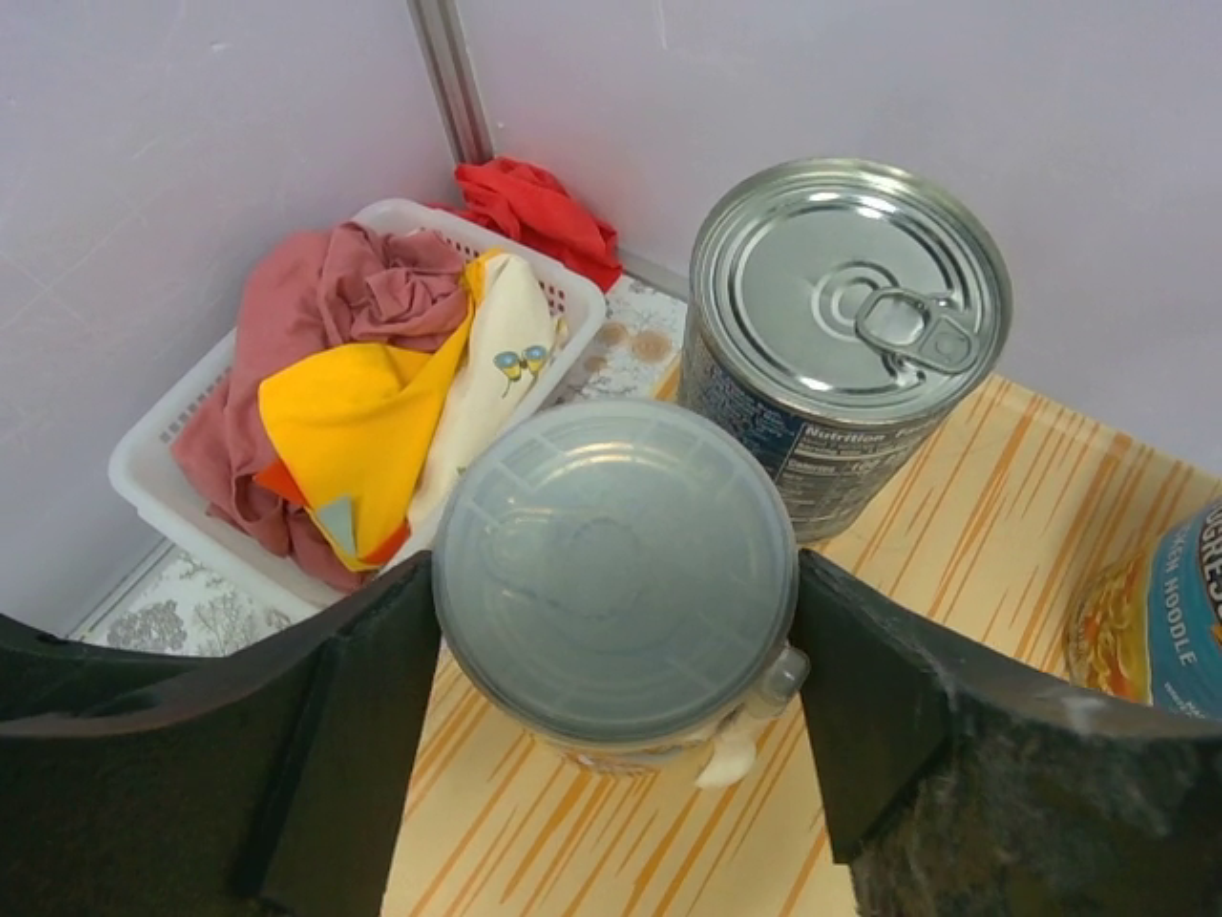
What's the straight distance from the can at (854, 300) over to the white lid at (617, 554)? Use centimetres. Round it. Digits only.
11
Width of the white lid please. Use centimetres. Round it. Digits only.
6
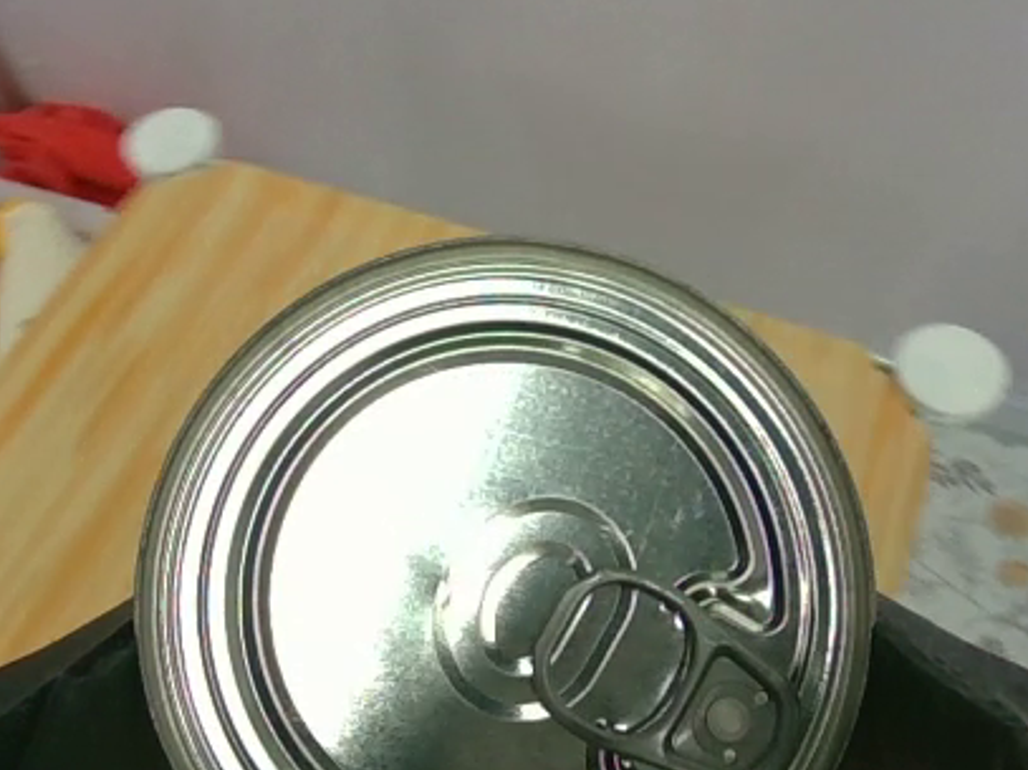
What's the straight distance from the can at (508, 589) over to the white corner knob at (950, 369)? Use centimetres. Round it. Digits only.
25
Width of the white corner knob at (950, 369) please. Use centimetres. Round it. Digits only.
4
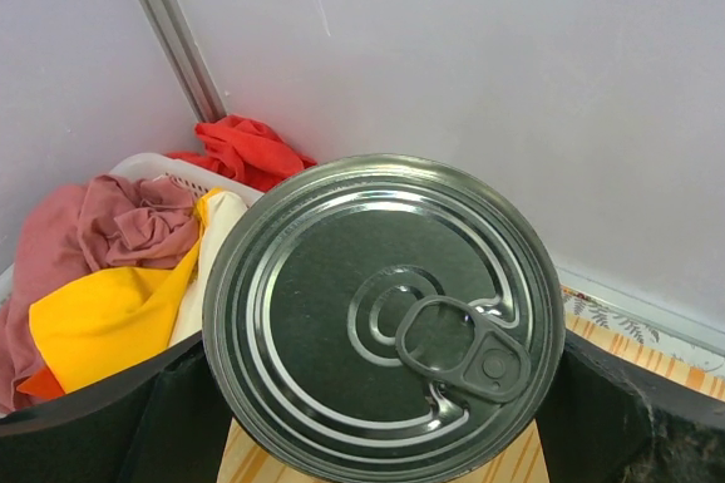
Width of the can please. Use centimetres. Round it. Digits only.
8
